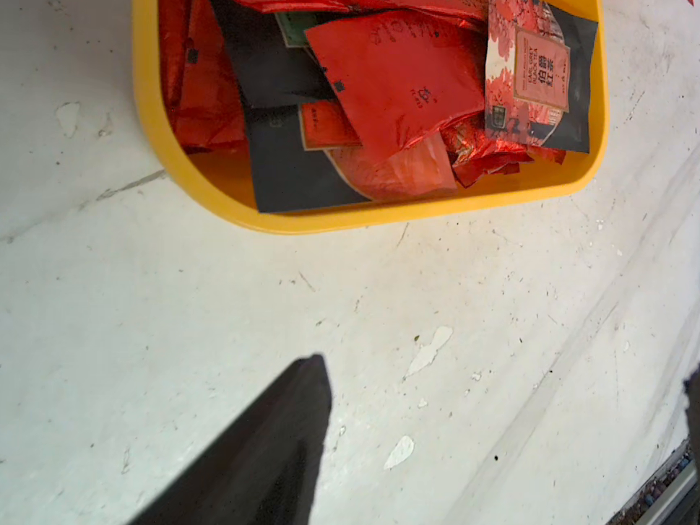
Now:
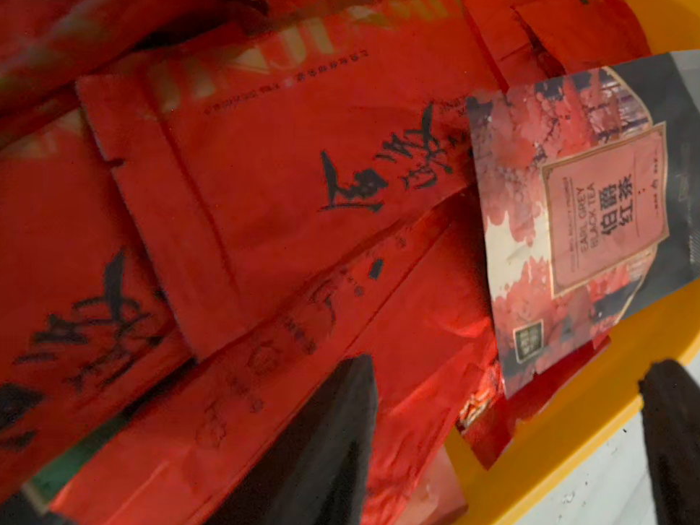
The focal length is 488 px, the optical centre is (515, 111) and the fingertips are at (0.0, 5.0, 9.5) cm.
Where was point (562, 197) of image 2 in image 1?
[522, 46]
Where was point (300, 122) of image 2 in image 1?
out of view
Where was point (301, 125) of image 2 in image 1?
out of view
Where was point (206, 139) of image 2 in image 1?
out of view
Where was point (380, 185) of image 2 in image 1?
out of view
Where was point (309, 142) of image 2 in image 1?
out of view
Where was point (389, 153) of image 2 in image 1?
out of view
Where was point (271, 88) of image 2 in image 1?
out of view
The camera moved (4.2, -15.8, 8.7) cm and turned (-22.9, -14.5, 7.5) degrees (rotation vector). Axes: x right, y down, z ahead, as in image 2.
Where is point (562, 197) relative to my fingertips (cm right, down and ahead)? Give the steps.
In image 1: (522, 46)
Lens distortion: small
With the camera's turn undone = (522, 46) rotated by (22.9, 14.5, -7.5) degrees = (636, -194)
Parallax in y = -194 - 197 = -391 px
Pixels from centre = -194 - 111 = -305 px
Depth = (focal length * move down - pixels from centre * move ahead) / parallax = (488 * (-15.8) - (-305) * 8.7) / (-391) = (-7710.4 - (-2653.5)) / (-391) = -5056.9 / (-391) = 12.9 cm
Right of the camera ~ 1.3 cm
Down from the camera ~ 2.1 cm
Offset = (right, down, depth) - fingertips = (1.3, 2.1, 12.9) - (0.0, 5.0, 9.5) = (1.3, -2.9, 3.4) cm
Would the fingertips close on that exact spot? no
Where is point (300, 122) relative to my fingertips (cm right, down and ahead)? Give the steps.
In image 1: out of view, so can't triangulate
Depth ~ 10.8 cm
Right of the camera = (x - centre x) * depth / focal length = (300 - 515) * 10.8 / 488 = -4.8 cm
Down from the camera = (y - centre y) * depth / focal length = (122 - 111) * 10.8 / 488 = 0.2 cm
Offset = (right, down, depth) - fingertips = (-4.8, 0.2, 10.8) - (0.0, 5.0, 9.5) = (-4.8, -4.8, 1.3) cm
Would the fingertips close on that exact spot? no
